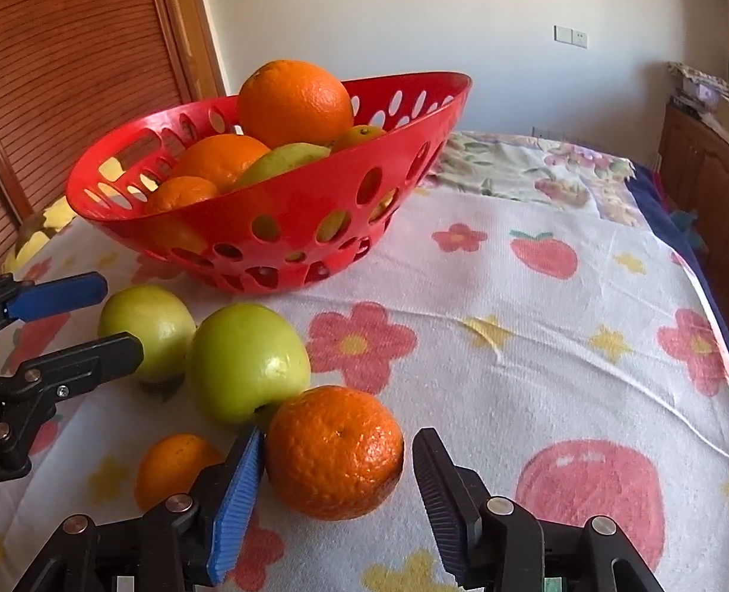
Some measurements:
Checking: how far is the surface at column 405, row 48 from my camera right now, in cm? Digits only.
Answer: 159.1
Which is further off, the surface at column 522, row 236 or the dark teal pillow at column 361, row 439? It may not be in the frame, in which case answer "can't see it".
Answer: can't see it
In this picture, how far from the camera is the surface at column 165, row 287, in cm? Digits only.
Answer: 22.8
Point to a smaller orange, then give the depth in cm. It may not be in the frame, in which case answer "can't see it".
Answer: column 176, row 469, 10.1 centimeters
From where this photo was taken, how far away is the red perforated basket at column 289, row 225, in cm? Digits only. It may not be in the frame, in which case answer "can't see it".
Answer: 13.8
